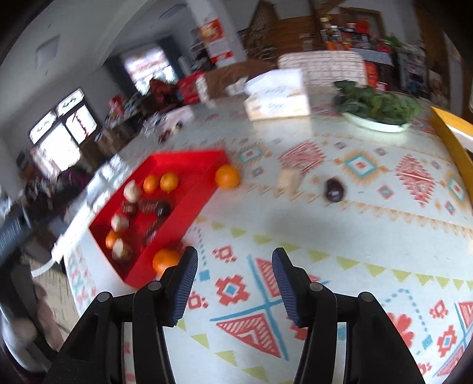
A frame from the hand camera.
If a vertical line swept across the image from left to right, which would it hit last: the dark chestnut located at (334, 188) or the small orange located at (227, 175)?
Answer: the dark chestnut
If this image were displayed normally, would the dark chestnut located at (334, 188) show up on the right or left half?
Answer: right
